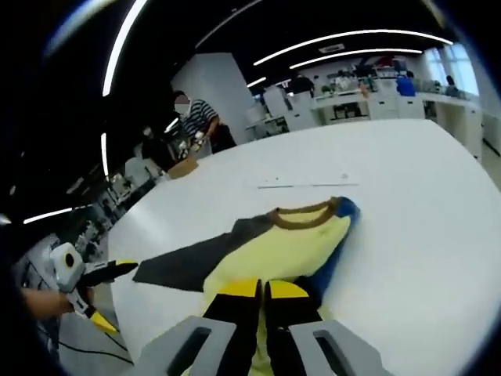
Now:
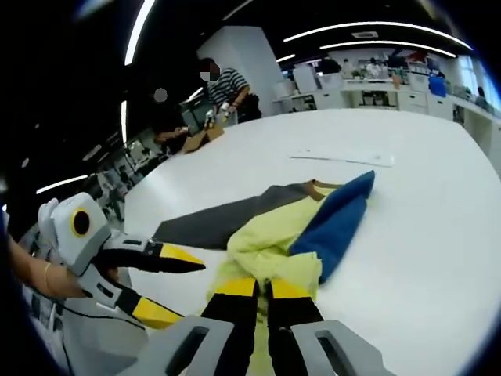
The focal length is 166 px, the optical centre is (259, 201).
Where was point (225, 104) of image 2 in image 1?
[200, 134]
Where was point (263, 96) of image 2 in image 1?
[235, 124]
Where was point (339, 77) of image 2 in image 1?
[308, 96]
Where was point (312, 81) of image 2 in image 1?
[283, 102]
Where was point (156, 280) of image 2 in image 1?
[140, 319]
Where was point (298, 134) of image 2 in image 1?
[267, 161]
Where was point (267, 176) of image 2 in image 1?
[235, 209]
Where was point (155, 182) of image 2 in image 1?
[135, 219]
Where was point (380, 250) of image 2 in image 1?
[351, 276]
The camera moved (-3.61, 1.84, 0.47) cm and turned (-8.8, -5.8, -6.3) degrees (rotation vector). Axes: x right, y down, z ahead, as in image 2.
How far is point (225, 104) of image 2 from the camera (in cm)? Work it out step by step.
Same point in image 1: (200, 134)
Lens distortion: too large to triangulate
Depth ≈ 135.4 cm
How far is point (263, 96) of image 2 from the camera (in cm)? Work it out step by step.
Same point in image 1: (235, 124)
Lens distortion: too large to triangulate
Depth ≈ 245.0 cm
